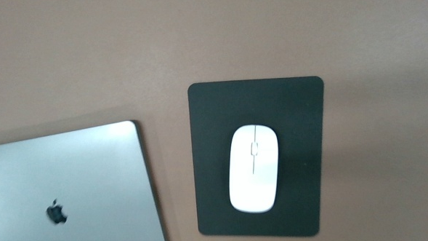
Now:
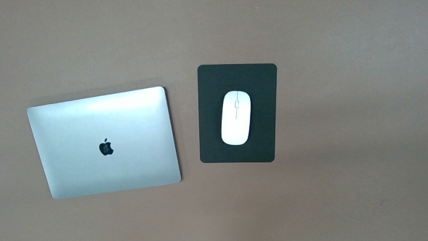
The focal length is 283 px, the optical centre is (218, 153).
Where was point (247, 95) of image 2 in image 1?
[272, 131]
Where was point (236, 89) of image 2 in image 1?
[253, 123]
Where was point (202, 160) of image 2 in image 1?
[201, 231]
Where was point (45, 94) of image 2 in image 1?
out of view
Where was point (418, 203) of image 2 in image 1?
out of view
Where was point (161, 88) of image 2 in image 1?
[131, 124]
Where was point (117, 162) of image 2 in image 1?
[73, 233]
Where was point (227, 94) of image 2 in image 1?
[237, 131]
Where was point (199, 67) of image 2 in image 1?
[191, 87]
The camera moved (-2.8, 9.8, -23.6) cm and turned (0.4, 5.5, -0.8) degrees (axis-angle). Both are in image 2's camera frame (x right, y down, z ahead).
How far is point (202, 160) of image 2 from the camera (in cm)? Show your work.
Match in image 1: (201, 231)
Lens distortion: small
With the camera's turn undone = (201, 231) rotated by (-0.4, -5.5, 0.8) degrees = (172, 234)
Disparity in y = 234 - 160 = 74 px
Pixels from centre = 234 - 153 = 81 px
Depth = (focal length · move down - pixels from centre · move ahead) / disparity = (283 · 9.8 - 81 · (-23.6)) / 74 = (2773.4 - (-1911.6)) / 74 = 4685 / 74 = 63.3 cm
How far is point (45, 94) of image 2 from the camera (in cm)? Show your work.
Match in image 1: out of view, so can't triangulate
Depth by eye ≈ 60.1 cm
